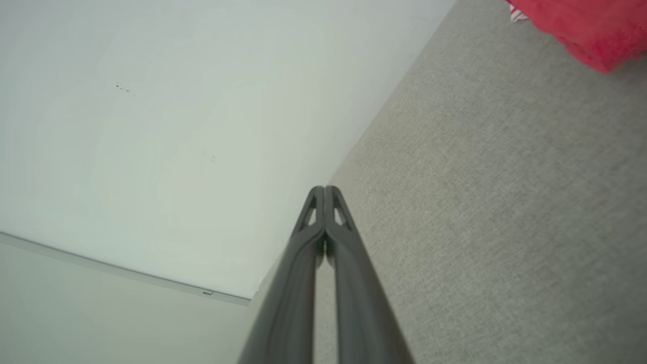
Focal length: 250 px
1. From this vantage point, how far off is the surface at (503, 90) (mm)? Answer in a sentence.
The distance from the camera to the surface at (503, 90) is 189 millimeters.
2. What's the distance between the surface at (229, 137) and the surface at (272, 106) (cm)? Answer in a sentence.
The distance separating the surface at (229, 137) and the surface at (272, 106) is roughly 14.9 centimeters.
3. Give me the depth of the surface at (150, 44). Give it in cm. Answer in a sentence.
The distance from the camera to the surface at (150, 44) is 53.2 centimeters.
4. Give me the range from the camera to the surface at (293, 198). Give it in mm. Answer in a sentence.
Seen from the camera, the surface at (293, 198) lies at a depth of 774 millimeters.
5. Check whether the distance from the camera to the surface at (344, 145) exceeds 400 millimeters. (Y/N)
Y
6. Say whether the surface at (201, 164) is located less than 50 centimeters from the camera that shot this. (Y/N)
N
